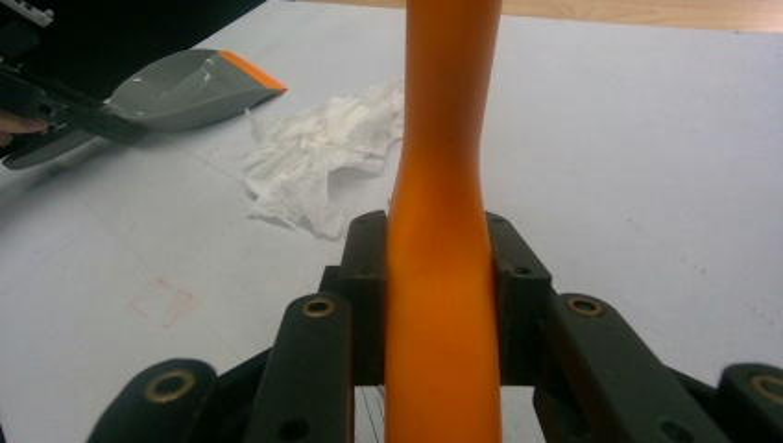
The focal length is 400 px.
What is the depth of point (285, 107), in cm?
38.7
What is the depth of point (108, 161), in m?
0.40
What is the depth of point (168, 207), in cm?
32.4
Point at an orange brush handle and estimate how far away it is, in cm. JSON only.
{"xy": [442, 323], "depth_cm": 7.4}
